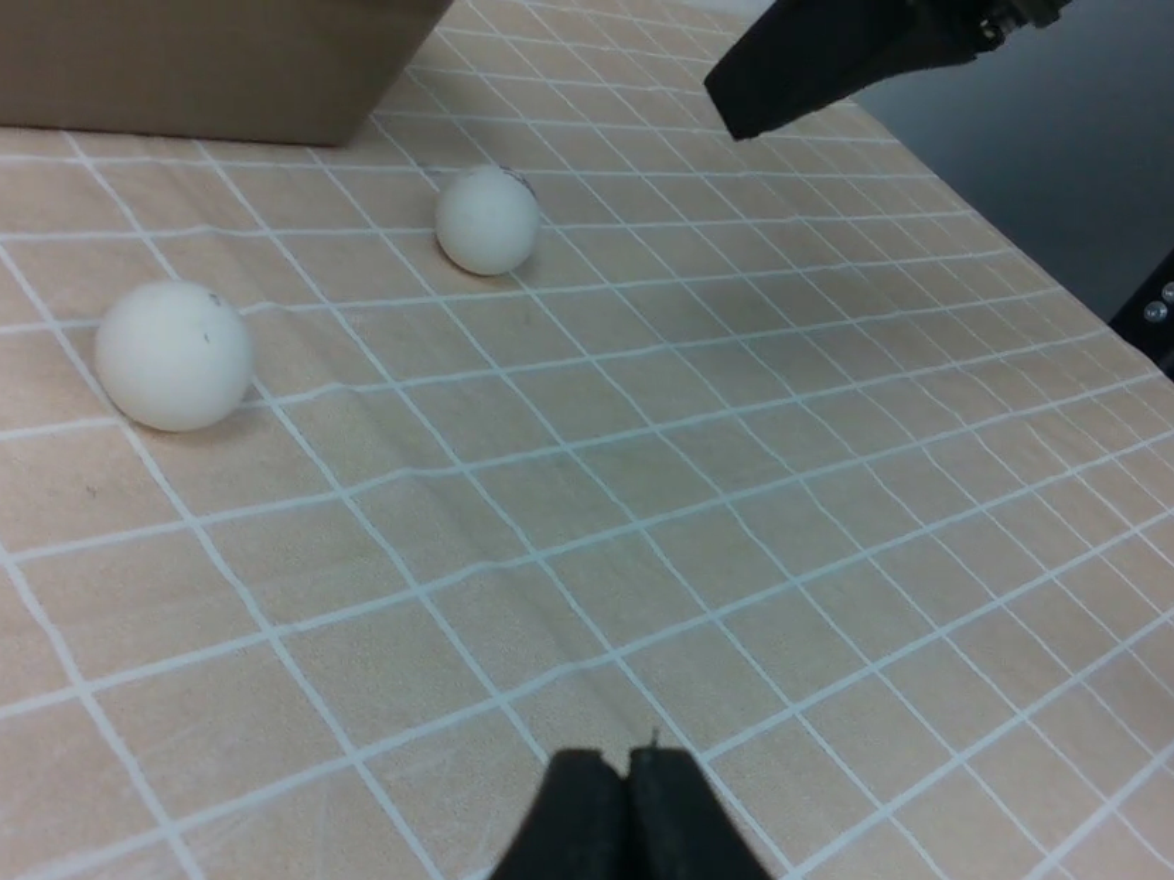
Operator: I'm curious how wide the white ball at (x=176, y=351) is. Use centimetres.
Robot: 3.8 cm
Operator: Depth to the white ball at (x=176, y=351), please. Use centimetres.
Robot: 32.1 cm
